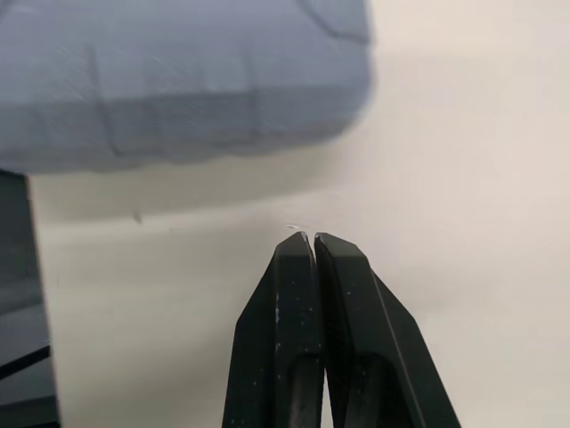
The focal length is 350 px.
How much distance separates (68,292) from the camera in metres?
0.12

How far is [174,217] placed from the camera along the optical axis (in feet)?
0.42

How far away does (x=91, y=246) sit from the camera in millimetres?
126

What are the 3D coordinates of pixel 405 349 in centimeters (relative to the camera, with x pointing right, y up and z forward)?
(2.1, -2.3, 6.1)

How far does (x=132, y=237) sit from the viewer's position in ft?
0.42

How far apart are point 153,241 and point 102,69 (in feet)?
0.20

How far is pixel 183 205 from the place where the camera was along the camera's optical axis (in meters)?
0.13

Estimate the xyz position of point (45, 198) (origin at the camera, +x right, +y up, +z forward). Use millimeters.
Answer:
(-84, 6, 120)

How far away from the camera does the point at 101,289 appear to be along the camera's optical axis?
126 mm

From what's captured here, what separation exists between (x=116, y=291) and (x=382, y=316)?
0.10 m

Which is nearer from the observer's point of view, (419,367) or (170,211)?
(419,367)

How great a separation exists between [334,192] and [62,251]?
10.3cm

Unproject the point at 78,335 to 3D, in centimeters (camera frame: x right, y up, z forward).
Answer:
(-7.4, -4.2, 12.3)

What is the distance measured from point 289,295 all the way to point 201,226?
0.07m

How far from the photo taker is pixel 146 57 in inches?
3.60

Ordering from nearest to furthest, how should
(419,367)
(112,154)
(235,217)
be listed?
(419,367) → (112,154) → (235,217)

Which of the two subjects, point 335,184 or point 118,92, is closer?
point 118,92

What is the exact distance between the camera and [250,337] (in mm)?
62

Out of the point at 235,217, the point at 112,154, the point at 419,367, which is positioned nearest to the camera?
the point at 419,367

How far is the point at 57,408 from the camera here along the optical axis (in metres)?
0.13

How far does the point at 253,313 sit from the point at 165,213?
7.6cm

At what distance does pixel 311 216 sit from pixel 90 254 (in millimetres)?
83
